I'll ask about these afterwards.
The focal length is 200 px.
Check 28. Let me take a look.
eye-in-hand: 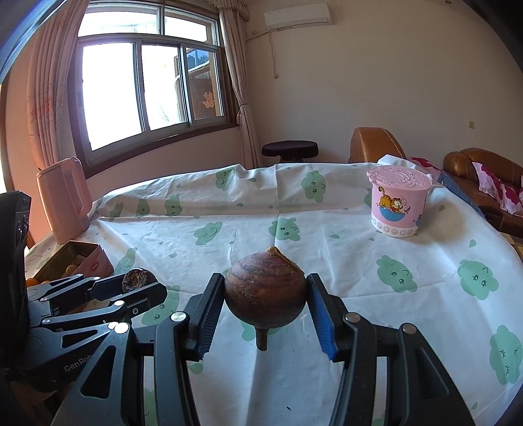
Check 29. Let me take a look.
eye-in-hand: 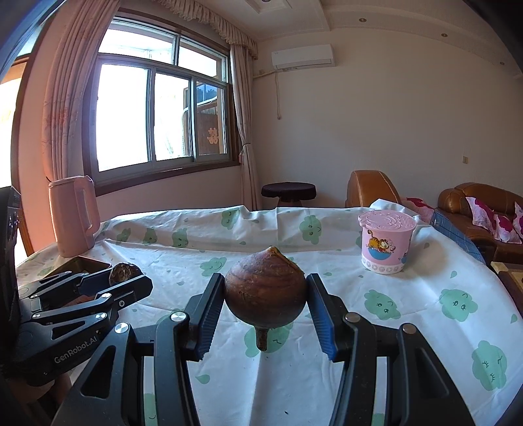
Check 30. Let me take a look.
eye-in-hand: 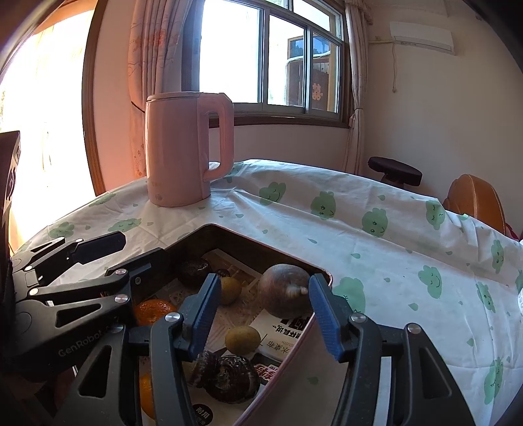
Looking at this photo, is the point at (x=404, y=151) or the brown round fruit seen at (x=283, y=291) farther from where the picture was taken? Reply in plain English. The point at (x=404, y=151) sits farther back.
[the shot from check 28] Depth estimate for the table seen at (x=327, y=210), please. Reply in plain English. That's 0.332 metres.
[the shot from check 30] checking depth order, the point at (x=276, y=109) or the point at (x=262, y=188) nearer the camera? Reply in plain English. Looks like the point at (x=262, y=188).
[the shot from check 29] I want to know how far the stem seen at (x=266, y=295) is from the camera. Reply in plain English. Close to 0.096 metres.
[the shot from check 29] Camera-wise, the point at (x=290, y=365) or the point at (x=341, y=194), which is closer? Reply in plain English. The point at (x=290, y=365) is nearer.
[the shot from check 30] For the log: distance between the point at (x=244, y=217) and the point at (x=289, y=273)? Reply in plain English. Close to 0.190 metres.
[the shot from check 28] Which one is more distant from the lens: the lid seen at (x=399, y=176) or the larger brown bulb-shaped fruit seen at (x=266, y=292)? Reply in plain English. The lid is the more distant one.
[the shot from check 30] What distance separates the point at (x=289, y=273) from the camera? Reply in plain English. It's 0.144 metres away.
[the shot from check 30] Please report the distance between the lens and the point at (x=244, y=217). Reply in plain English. It's about 0.320 metres away.
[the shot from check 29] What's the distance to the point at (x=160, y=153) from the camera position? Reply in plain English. Looks like 1.480 metres.
